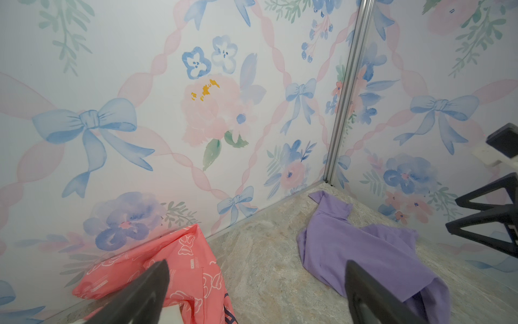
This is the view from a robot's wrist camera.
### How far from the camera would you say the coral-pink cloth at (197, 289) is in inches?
Roughly 13.0 inches.

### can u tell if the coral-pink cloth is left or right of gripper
Left, I think.

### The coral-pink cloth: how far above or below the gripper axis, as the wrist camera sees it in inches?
Roughly 9.8 inches down.

